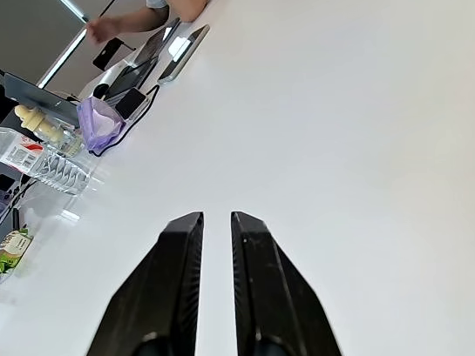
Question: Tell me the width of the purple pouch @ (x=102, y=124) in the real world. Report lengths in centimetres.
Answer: 9.2 centimetres, roughly.

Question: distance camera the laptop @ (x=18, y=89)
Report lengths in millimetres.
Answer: 679 millimetres.

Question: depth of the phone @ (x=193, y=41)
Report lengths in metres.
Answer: 0.593 metres from the camera.

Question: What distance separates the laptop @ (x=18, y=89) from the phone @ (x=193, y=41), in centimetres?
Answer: Roughly 47.3 centimetres.

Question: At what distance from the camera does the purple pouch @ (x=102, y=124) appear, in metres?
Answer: Somewhere near 0.597 metres.

